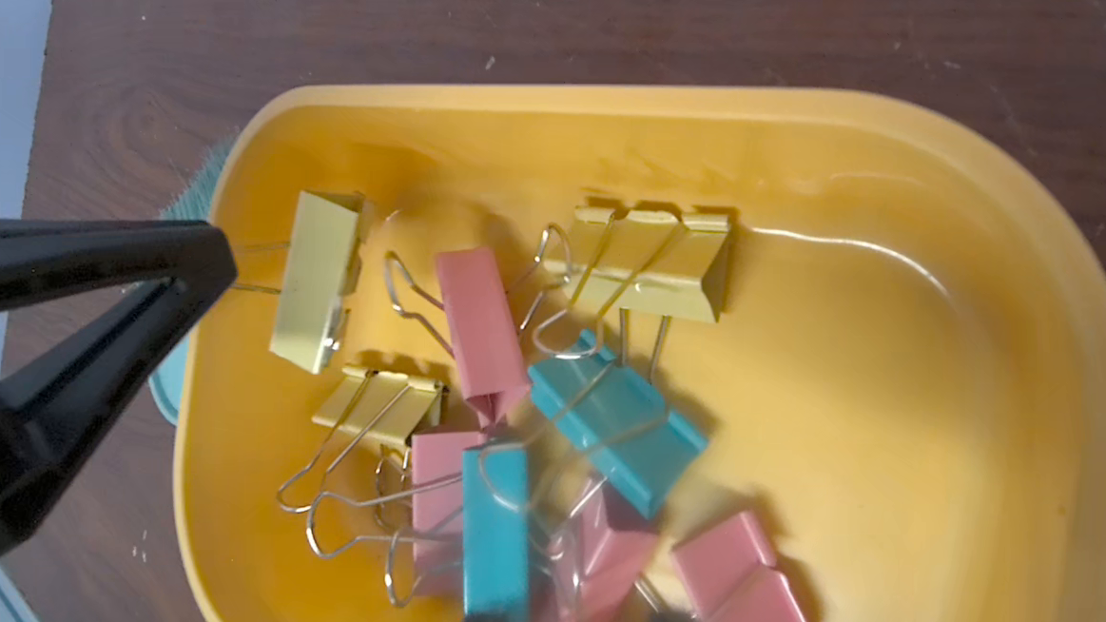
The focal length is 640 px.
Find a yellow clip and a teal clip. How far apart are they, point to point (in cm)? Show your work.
Yellow clip: at (661, 249), depth ≈ 18.7 cm
Teal clip: at (610, 412), depth ≈ 18.8 cm
Gap in the image plane ≈ 4.7 cm
Depth gap = 18.8 − 18.7 = 0.1 cm
Straight-line distance = √(gap in the image plane² + depth gap²) = √(4.7² + 0.1²) = 4.7 cm
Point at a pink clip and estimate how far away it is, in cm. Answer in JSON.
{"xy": [483, 333], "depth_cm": 21.5}
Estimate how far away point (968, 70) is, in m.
0.16
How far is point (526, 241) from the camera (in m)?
0.23
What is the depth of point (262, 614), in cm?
20.2
